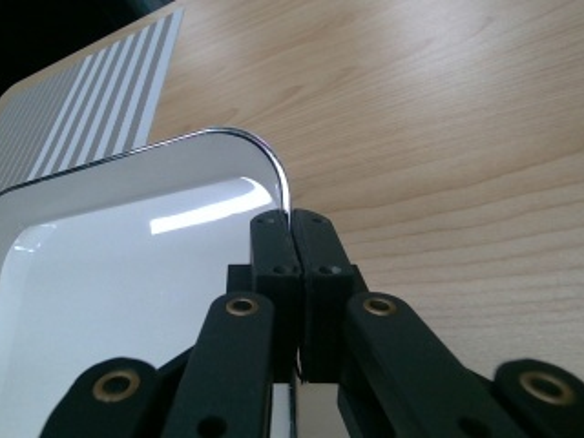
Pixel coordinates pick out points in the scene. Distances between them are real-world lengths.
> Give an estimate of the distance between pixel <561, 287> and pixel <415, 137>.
9.7 cm
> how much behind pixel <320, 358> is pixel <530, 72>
13.0 cm
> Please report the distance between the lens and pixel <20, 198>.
18.4 cm
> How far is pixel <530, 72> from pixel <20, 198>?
26.2 cm
